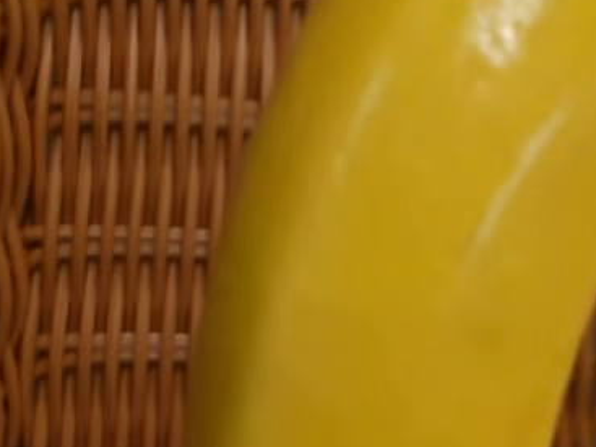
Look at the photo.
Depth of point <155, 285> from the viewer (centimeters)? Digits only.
18.6

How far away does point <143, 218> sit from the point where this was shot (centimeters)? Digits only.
18.6

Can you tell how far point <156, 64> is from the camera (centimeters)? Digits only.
18.2

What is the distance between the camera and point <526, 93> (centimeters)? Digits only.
7.3

